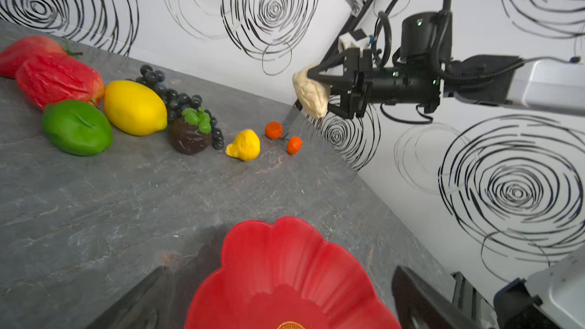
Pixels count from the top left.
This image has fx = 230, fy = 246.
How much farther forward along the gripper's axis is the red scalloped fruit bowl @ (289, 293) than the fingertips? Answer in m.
Around 0.116 metres to go.

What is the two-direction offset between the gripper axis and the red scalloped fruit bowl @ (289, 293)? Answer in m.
It's 0.009 metres right and 0.194 metres down.

